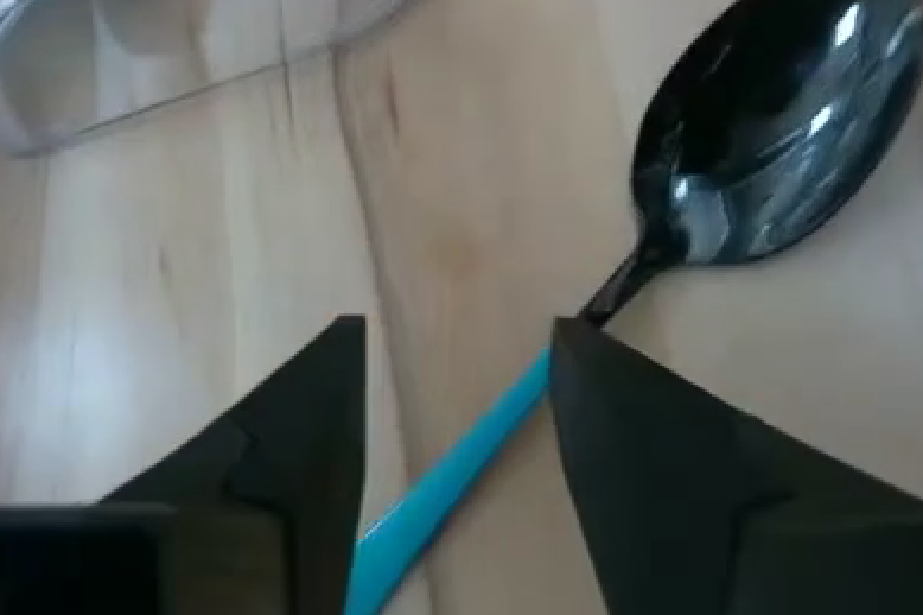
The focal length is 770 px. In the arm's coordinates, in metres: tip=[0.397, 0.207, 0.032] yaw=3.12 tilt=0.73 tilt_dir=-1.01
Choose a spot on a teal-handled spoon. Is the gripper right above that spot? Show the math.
Teal-handled spoon: pixel (765, 148)
Where the gripper would land: (533, 360)
Offset right in the image ≈ 0.041 m
Offset up in the image ≈ 0.030 m
Image right, in the arm's axes = (cos(yaw), sin(yaw)) = (cos(3.12), sin(3.12)) = (-1.000, 0.022)
Image up, in the arm's axes = (-sin(yaw), cos(yaw)) = (-0.022, -1.000)
Move = offset right * image right + offset up * image up = 0.041 * (-1.000, 0.022) + 0.030 * (-0.022, -1.000) = (-0.042, -0.029) m
New position = tip + move = (0.397, 0.207) + (-0.042, -0.029) = (0.355, 0.178) m
Distance to move = sqrt((-0.042)^2 + (-0.029)^2) = 0.051 m
Lined up (within 0.02 m)? 0.051 >= 0.02, so no
